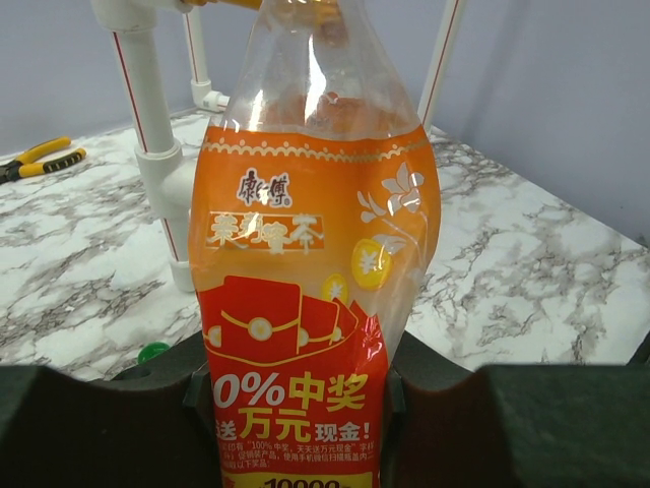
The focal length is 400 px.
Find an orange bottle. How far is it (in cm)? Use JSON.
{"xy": [315, 254], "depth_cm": 7.3}
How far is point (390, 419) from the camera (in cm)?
7.0
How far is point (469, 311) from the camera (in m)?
0.447
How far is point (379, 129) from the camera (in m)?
0.086
